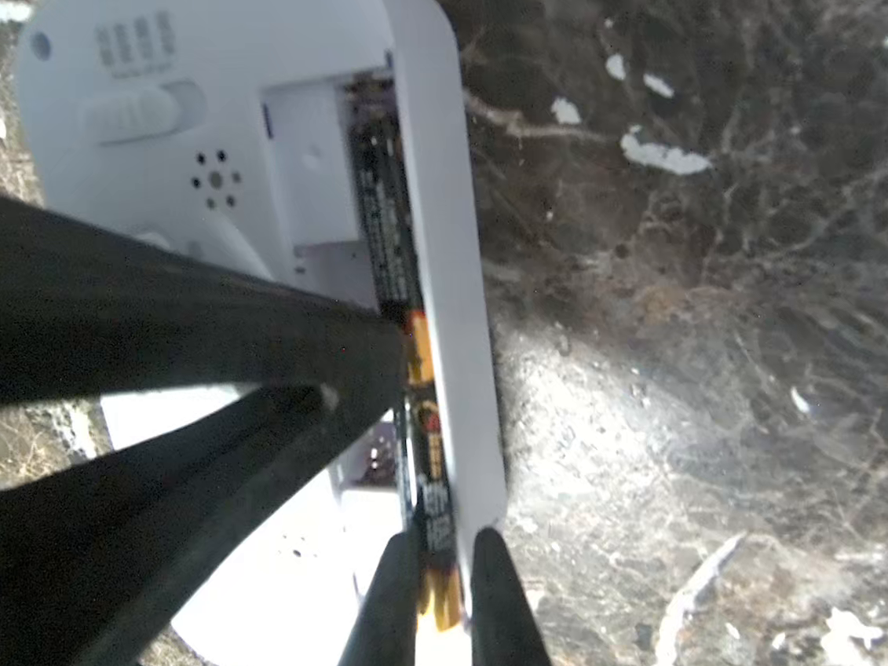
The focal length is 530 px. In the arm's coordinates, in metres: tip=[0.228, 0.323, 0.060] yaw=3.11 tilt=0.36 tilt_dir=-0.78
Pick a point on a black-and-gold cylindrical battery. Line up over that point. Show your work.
Black-and-gold cylindrical battery: at (436, 505)
Going straight down, the gripper lands at: (449, 535)
Offset right in the image ~ -0.002 m
Offset up in the image ~ 0.006 m
Image right, in the arm's axes = (cos(yaw), sin(yaw)) = (cos(3.11), sin(3.11)) = (-1.000, 0.032)
Image up, in the arm's axes = (-sin(yaw), cos(yaw)) = (-0.032, -1.000)
Move = offset right * image right + offset up * image up = -0.002 * (-1.000, 0.032) + 0.006 * (-0.032, -1.000) = (0.002, -0.006) m
Goal = tip + move = (0.228, 0.323) + (0.002, -0.006) = (0.230, 0.317) m
Distance to move = sqrt(0.002**2 + (-0.006)**2) = 0.006 m
Lined up before the move (within 0.02 m)? 0.006 < 0.02, so yes
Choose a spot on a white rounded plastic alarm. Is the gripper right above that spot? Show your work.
White rounded plastic alarm: at (222, 40)
Going straight down, the gripper lands at: (449, 535)
Offset right in the image ~ -0.035 m
Offset up in the image ~ 0.083 m
Image right, in the arm's axes = (cos(yaw), sin(yaw)) = (cos(3.11), sin(3.11)) = (-1.000, 0.032)
Image up, in the arm's axes = (-sin(yaw), cos(yaw)) = (-0.032, -1.000)
Move = offset right * image right + offset up * image up = -0.035 * (-1.000, 0.032) + 0.083 * (-0.032, -1.000) = (0.032, -0.084) m
Goal = tip + move = (0.228, 0.323) + (0.032, -0.084) = (0.260, 0.239) m
Distance to move = sqrt(0.032**2 + (-0.084)**2) = 0.090 m
Lined up (within 0.02 m)? 0.090 >= 0.02, so no
